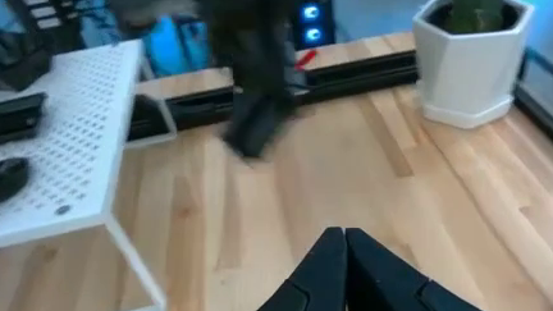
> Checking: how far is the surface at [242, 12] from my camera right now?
~28.6 cm
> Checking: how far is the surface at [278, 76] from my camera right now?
~30.8 cm
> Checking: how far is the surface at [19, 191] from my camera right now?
~35.2 cm
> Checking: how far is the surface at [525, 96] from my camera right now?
~55.7 cm
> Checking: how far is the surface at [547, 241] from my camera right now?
~39.5 cm
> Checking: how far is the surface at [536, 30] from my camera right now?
~241.8 cm
